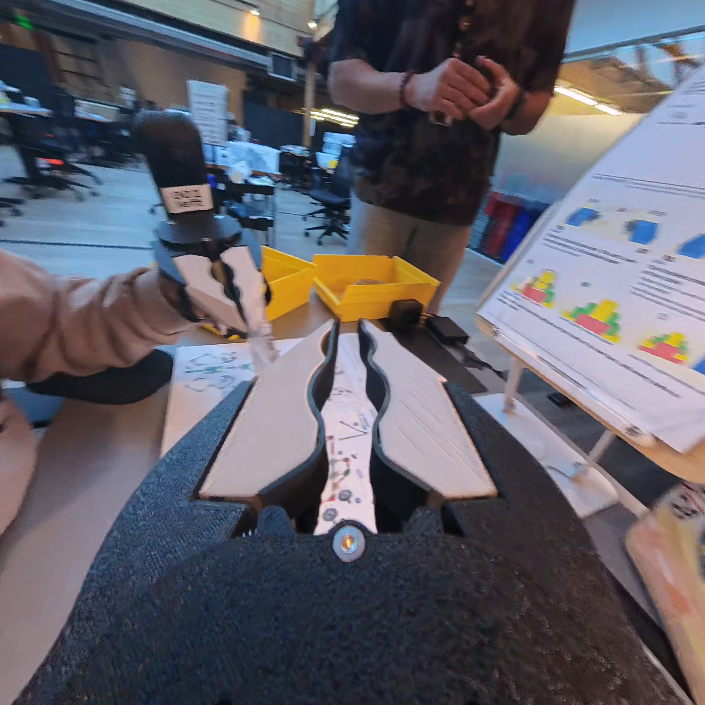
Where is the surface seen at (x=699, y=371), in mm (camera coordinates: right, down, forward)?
(330, 18, 282)

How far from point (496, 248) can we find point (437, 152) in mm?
4711

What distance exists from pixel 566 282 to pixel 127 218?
14.048 ft

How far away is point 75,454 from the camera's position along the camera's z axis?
1.144ft

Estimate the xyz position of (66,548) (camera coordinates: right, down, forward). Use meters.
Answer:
(-0.266, 0.182, 0.275)

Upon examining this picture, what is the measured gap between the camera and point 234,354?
54.9 cm

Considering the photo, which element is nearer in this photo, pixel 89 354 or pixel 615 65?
pixel 89 354

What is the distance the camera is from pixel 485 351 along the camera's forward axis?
85.65 inches

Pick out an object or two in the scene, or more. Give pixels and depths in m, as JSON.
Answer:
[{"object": "person", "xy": [430, 152], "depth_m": 0.783}, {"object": "bag", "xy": [263, 344], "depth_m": 0.218}]

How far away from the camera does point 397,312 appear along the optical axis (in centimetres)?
73.8

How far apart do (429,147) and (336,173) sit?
3511 millimetres

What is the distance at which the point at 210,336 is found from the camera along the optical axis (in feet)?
1.923

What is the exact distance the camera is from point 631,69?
3.023 metres

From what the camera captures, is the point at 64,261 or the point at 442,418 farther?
the point at 64,261

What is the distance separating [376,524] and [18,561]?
33.4 centimetres

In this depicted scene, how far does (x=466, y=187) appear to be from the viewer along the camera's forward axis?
846mm

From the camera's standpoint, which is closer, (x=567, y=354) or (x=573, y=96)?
(x=567, y=354)

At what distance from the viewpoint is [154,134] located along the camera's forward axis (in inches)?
8.56
